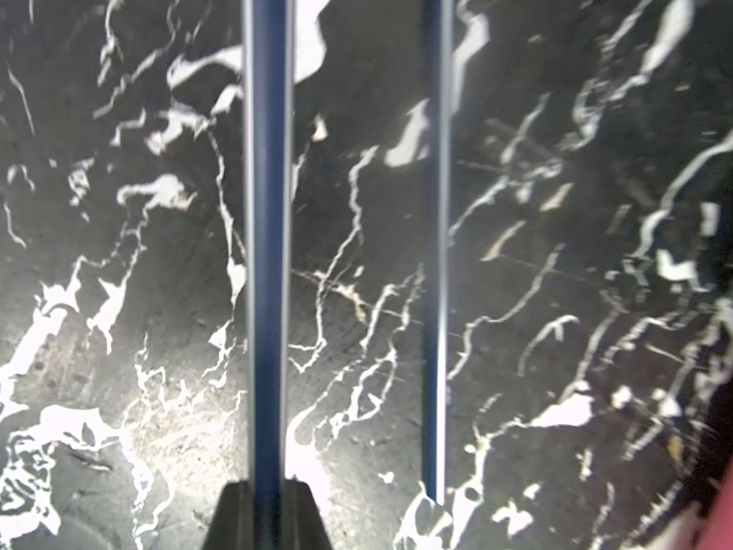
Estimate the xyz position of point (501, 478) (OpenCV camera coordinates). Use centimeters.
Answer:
(4.6, 7.0, 18.6)

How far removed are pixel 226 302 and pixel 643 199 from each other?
14.9 centimetres

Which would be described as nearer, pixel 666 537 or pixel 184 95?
pixel 184 95

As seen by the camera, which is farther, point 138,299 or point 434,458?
point 434,458

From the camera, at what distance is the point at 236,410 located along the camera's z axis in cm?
15.0

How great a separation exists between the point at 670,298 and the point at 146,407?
190 millimetres

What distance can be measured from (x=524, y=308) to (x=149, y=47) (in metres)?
0.149

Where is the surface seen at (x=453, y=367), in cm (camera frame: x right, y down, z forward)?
(2.8, 3.0, 17.2)

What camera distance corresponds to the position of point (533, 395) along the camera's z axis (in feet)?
0.604

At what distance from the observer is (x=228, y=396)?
0.148 meters

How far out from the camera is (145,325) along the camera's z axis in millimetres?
136

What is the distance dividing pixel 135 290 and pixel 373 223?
79 millimetres

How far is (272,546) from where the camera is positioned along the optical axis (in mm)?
84

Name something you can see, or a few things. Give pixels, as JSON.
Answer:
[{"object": "dark blue pencil", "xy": [265, 166]}]

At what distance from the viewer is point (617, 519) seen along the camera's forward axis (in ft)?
0.674

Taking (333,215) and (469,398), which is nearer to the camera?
(333,215)

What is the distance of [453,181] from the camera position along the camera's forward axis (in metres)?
0.160

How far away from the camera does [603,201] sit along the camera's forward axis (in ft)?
0.586
